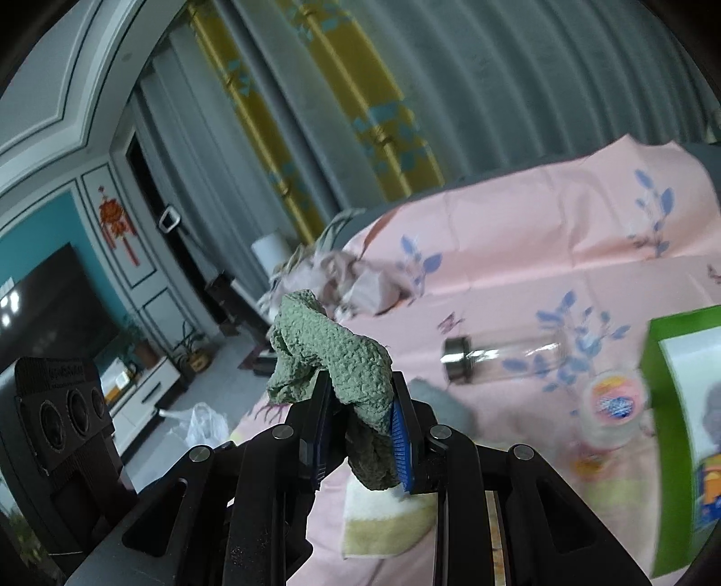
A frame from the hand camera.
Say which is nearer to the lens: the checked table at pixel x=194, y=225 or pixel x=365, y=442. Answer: No checked table in this image
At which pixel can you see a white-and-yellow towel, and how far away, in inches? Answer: x=383, y=523, 9 inches
